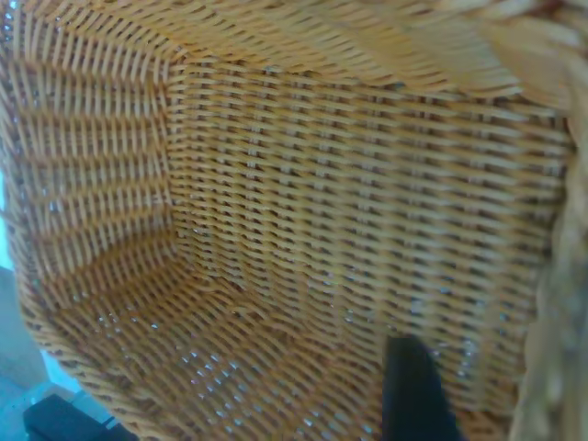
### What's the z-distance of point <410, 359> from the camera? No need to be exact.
about 108 mm

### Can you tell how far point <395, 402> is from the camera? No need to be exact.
about 93 mm

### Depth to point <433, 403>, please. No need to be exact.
about 92 mm

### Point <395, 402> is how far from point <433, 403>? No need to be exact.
about 6 mm

